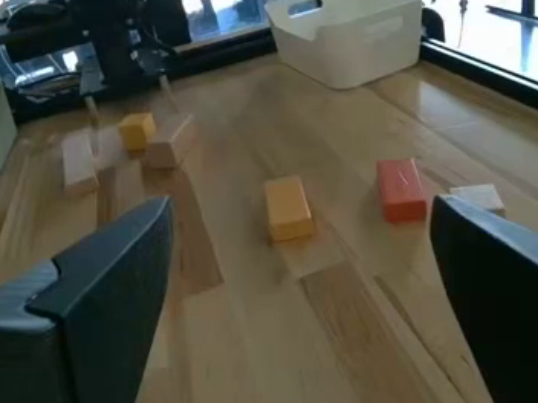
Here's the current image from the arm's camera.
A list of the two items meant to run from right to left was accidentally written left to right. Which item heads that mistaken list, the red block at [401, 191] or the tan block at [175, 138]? The tan block
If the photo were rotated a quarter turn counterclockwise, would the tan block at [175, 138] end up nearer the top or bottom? Bottom
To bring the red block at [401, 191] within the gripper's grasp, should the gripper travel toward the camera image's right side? Yes
